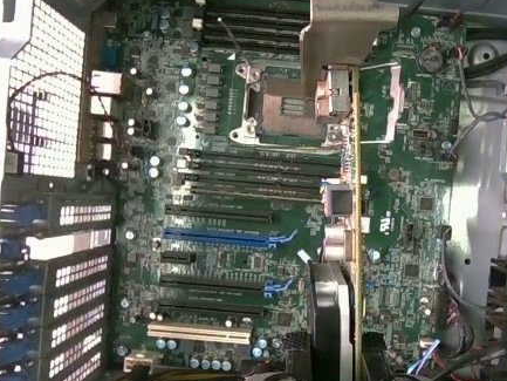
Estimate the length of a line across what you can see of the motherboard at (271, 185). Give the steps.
Real size ~ 28.4 cm
Endpoints: (118, 176), (448, 196)
Size in the image = sqrt((448 - 118)**2 + (196 - 176)**2) = 331 px
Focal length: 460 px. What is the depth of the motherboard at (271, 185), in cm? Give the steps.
Depth = focal length * real size / size in the image = 460 * 28.4 / 331 = 39.5 cm
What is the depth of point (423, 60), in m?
0.393
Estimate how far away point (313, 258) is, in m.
0.397
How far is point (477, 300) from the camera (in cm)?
41.5
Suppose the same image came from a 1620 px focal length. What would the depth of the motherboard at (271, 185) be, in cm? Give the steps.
Depth = focal length * real size / size in the image = 1620 * 28.4 / 331 = 139.0 cm
